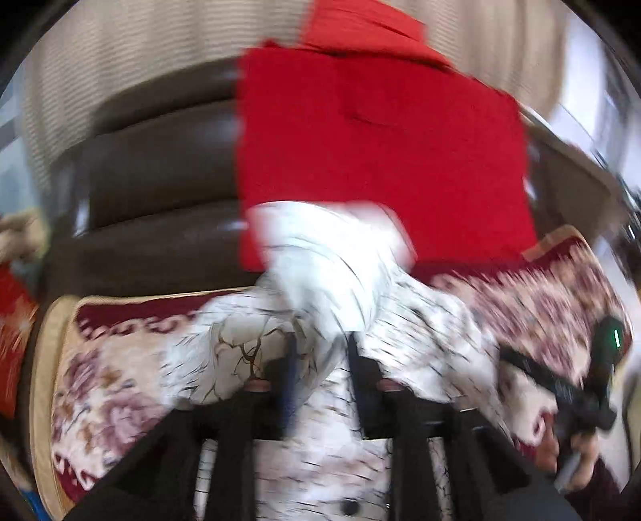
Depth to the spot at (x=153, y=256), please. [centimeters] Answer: That's 40.4 cm.
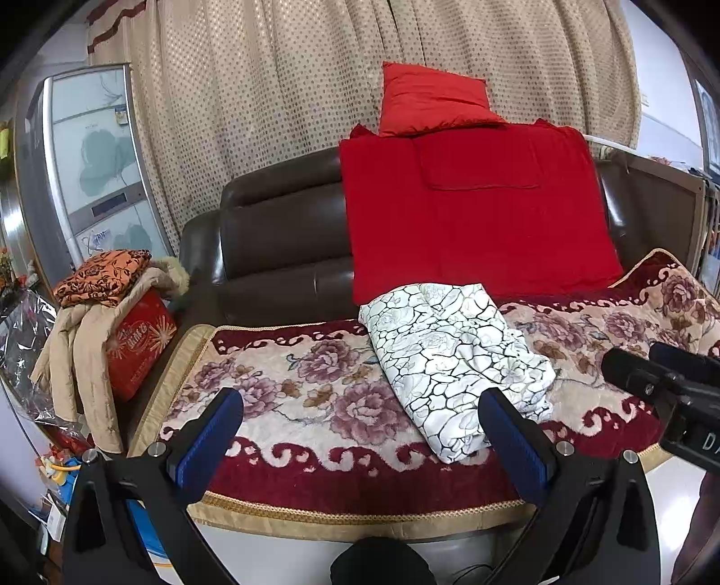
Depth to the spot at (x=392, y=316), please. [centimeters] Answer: That's 53.2 cm.
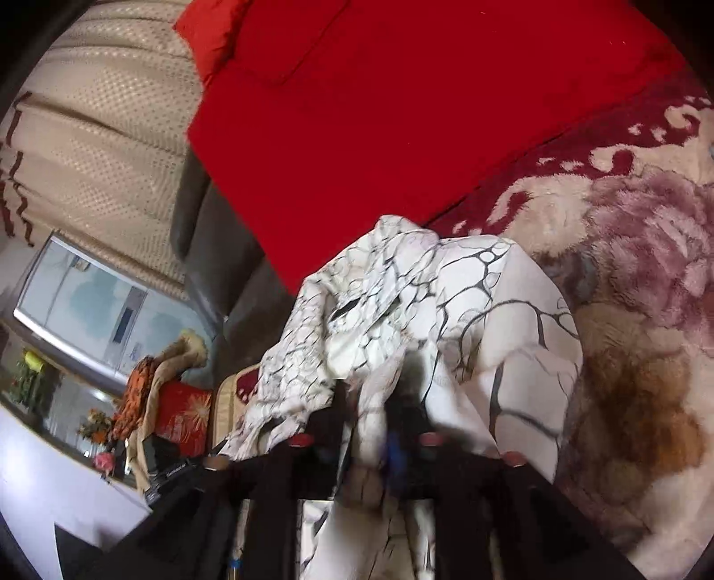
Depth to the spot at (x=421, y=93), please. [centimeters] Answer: That's 24.8 cm.
